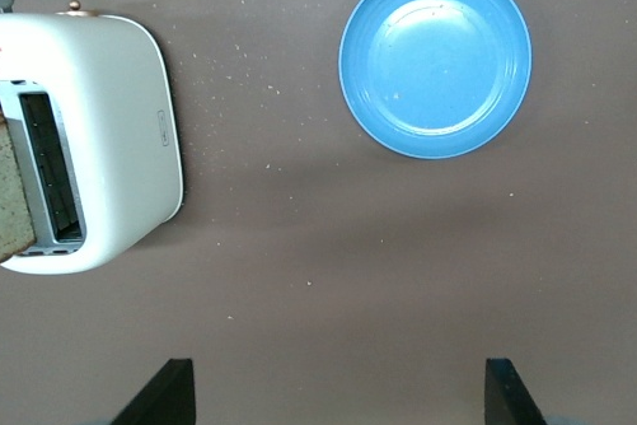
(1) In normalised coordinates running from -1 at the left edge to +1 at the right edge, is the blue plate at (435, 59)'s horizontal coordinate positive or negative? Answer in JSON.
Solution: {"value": "positive"}
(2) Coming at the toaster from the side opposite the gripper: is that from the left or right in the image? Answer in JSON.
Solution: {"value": "left"}
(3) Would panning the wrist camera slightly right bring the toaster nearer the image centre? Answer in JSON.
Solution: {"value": "no"}
